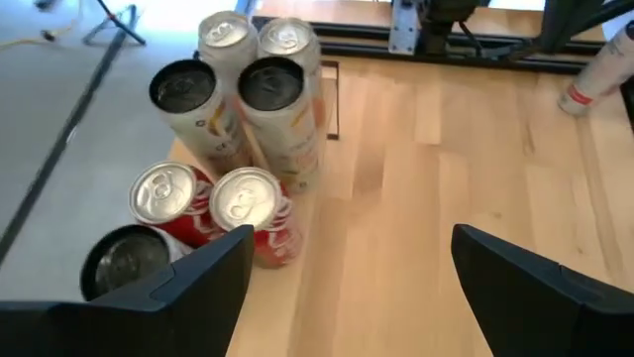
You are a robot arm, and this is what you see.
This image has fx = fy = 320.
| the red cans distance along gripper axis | 118 mm. |
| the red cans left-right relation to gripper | Left. |
